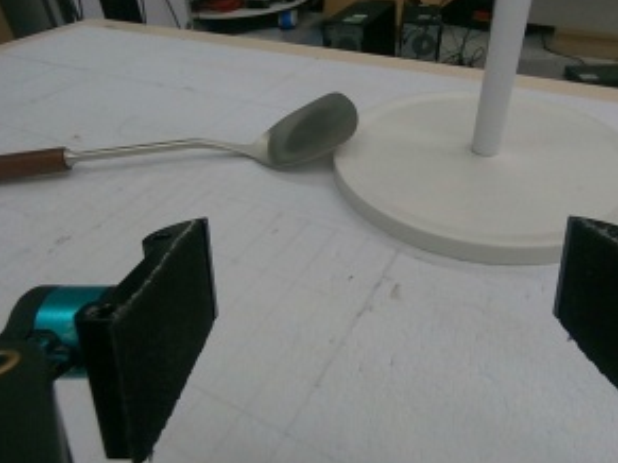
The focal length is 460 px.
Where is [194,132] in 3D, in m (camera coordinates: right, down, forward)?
(-0.094, -0.082, 0.386)

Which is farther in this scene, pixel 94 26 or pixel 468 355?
pixel 94 26

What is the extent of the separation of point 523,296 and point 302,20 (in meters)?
3.250

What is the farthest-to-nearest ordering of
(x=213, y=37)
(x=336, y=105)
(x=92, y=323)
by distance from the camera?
(x=213, y=37) > (x=336, y=105) > (x=92, y=323)

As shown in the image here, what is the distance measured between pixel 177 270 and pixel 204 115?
1.146 feet

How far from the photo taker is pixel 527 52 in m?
2.348

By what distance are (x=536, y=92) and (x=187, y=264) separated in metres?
0.420

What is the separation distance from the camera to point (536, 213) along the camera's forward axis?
255mm

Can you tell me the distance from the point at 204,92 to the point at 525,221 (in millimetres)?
328

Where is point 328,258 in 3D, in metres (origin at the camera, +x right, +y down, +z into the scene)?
(0.011, 0.015, 0.255)

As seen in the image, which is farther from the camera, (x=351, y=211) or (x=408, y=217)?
(x=351, y=211)

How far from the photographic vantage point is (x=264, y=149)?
333 millimetres

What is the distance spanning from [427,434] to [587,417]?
63mm

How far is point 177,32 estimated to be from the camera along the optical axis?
62.4 cm

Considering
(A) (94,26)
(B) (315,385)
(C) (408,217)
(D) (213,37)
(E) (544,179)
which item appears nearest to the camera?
(B) (315,385)

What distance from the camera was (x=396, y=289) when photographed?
0.232 m

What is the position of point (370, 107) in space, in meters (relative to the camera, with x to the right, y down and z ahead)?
(0.055, -0.110, 0.403)

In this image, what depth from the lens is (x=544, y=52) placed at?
2.341 m

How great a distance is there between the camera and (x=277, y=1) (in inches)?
116.65

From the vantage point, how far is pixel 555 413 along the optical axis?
0.175 m

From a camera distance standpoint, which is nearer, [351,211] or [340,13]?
[351,211]

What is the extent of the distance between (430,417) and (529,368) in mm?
50

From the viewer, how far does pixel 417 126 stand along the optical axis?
0.344 meters
